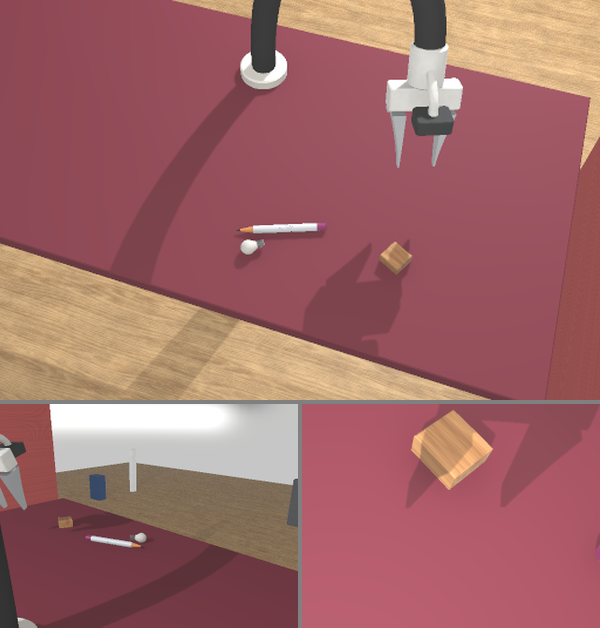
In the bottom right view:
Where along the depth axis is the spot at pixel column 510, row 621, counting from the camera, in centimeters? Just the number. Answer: 20.2
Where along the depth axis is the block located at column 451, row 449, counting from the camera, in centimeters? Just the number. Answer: 20.8
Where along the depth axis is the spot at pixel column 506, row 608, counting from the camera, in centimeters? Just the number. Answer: 20.4
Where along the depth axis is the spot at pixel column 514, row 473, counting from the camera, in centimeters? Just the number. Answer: 23.6
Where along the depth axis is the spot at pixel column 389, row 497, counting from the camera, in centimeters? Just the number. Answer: 21.1
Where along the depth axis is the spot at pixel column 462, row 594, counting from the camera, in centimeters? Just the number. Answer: 20.1
